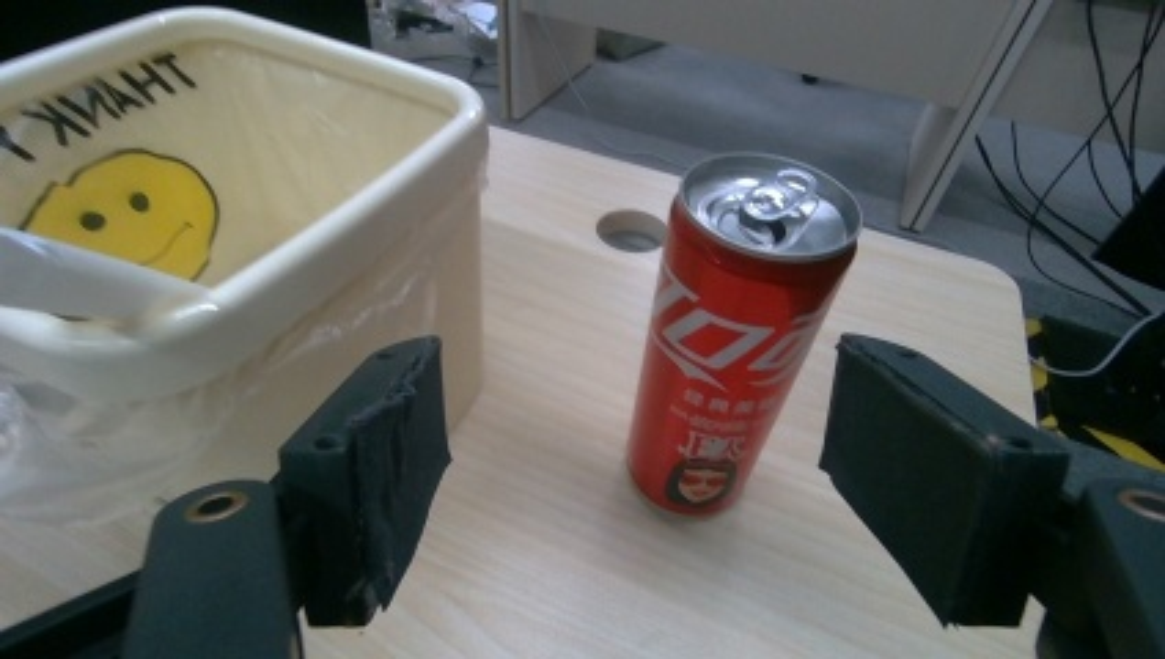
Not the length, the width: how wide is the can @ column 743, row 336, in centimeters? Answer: 5.2
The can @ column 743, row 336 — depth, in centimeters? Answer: 17.9
